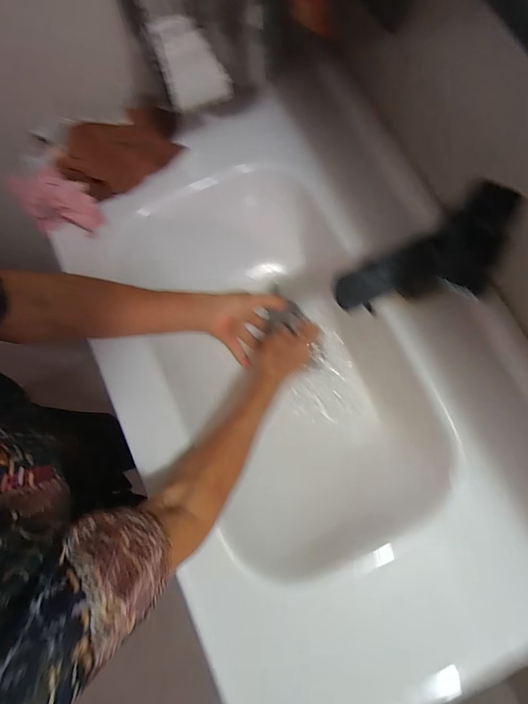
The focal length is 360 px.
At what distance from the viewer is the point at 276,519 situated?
1.512ft

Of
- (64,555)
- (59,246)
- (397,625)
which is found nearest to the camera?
(64,555)

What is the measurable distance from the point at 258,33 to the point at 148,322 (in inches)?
12.35

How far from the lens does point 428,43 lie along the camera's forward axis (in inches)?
16.37

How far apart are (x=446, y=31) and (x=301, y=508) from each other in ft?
1.91

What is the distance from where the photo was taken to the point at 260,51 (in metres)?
0.36

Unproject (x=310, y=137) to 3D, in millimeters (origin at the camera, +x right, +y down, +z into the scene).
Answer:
(75, -345, 575)

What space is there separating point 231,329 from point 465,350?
0.986ft

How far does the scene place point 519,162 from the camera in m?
0.51

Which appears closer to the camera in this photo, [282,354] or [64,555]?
[64,555]

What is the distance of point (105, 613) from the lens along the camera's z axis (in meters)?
0.22

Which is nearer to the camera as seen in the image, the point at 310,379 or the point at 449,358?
the point at 449,358

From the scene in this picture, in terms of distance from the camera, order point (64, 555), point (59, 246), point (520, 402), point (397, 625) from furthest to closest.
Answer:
point (59, 246) → point (520, 402) → point (397, 625) → point (64, 555)

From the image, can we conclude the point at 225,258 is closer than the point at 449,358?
No

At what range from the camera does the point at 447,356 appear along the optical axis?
470mm

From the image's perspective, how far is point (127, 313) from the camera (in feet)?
1.33

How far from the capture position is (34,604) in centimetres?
18.3

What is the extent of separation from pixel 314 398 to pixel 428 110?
43.7 centimetres

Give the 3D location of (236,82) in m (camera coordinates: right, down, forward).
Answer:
(-0.030, -0.301, 0.398)

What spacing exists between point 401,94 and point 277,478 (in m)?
0.55

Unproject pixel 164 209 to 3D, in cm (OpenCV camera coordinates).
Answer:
(-14.0, -20.1, 50.5)

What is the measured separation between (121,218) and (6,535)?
410mm

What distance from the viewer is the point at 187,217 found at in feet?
1.67
